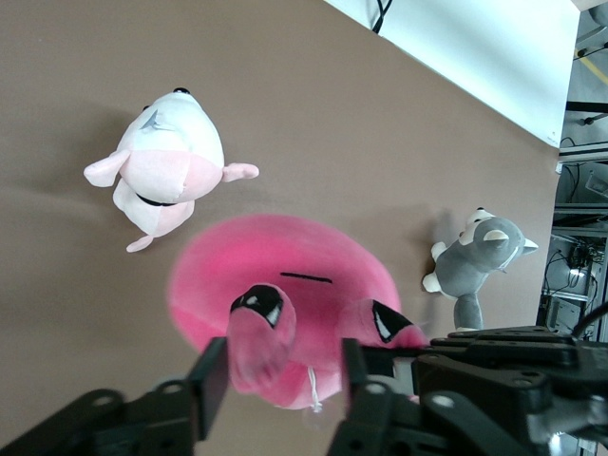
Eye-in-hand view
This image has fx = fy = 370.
Prompt: How far off is the point at column 367, row 439 from the toy @ column 285, row 275? In cm, please.
Response: about 16.5 cm

Prompt: What's the length of the vector from the point at column 352, row 365 to the grey-and-white husky plush @ column 474, row 267? In cm, please.
Response: about 64.4 cm

Prompt: From where this photo was taken, how far away is the point at column 367, row 439? In cm, please.
Response: about 8.5 cm

Prompt: how far apart the point at column 377, row 244 and the point at column 103, row 163
In cm, please.
Response: about 49.7 cm

Prompt: I'm wondering how far the point at column 475, row 29 is from the point at column 267, row 278. In cm, please.
Response: about 84.9 cm

Prompt: What's the z-distance of the point at column 397, row 345 from the camera? In cm, please.
Response: about 20.8 cm

Prompt: Give me the depth of the grey-and-white husky plush @ column 474, row 267. In cm, please.
Response: about 70.2 cm

